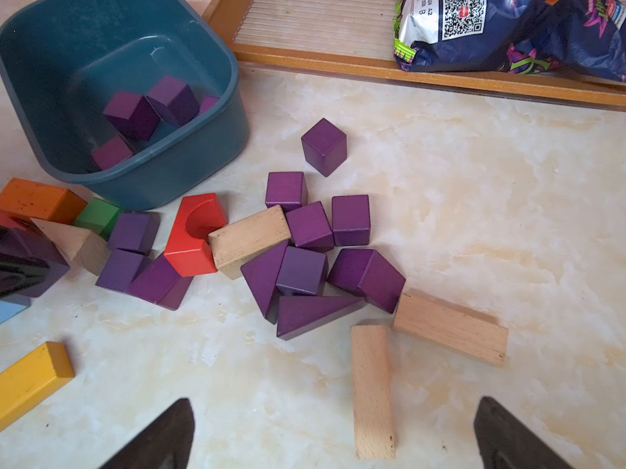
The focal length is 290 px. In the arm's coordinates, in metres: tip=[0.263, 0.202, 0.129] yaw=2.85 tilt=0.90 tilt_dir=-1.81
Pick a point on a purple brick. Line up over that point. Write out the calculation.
Purple brick: at (362, 274)
Going straight down, the gripper lands at: (343, 405)
Offset right in the picture ≈ 0.015 m
Offset up in the picture ≈ 0.079 m
Picture right, in the arm's axes = (cos(yaw), sin(yaw)) = (cos(2.85), sin(2.85)) = (-0.958, 0.287)
Picture up, in the arm's axes = (-sin(yaw), cos(yaw)) = (-0.287, -0.958)
Move = offset right · picture right + offset up · picture up = 0.015 · (-0.958, 0.287) + 0.079 · (-0.287, -0.958) = (-0.037, -0.071) m
Target = tip + move = (0.263, 0.202) + (-0.037, -0.071) = (0.226, 0.131) m
Length of the move = √((-0.037)² + (-0.071)²) = 0.080 m
Lined up before moving (within 0.02 m)? 0.080 ≥ 0.02, so no
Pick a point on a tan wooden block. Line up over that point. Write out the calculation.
Tan wooden block: at (454, 327)
Going straight down, the gripper lands at: (343, 405)
Offset right in the picture ≈ 0.078 m
Offset up in the picture ≈ 0.046 m
Picture right, in the arm's axes = (cos(yaw), sin(yaw)) = (cos(2.85), sin(2.85)) = (-0.958, 0.287)
Picture up, in the arm's axes = (-sin(yaw), cos(yaw)) = (-0.287, -0.958)
Move = offset right · picture right + offset up · picture up = 0.078 · (-0.958, 0.287) + 0.046 · (-0.287, -0.958) = (-0.088, -0.022) m
Target = tip + move = (0.263, 0.202) + (-0.088, -0.022) = (0.175, 0.180) m
Length of the move = √((-0.088)² + (-0.022)²) = 0.091 m
Lined up before moving (within 0.02 m)? 0.091 ≥ 0.02, so no
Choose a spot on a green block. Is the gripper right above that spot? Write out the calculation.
Green block: at (97, 218)
Going straight down, the gripper lands at: (343, 405)
Offset right in the picture ≈ -0.213 m
Offset up in the picture ≈ 0.135 m
Picture right, in the arm's axes = (cos(yaw), sin(yaw)) = (cos(2.85), sin(2.85)) = (-0.958, 0.287)
Picture up, in the arm's axes = (-sin(yaw), cos(yaw)) = (-0.287, -0.958)
Move = offset right · picture right + offset up · picture up = -0.213 · (-0.958, 0.287) + 0.135 · (-0.287, -0.958) = (0.165, -0.190) m
Target = tip + move = (0.263, 0.202) + (0.165, -0.190) = (0.428, 0.012) m
Length of the move = √(0.165² + (-0.190)²) = 0.252 m
Lined up (within 0.02 m)? 0.252 ≥ 0.02, so no
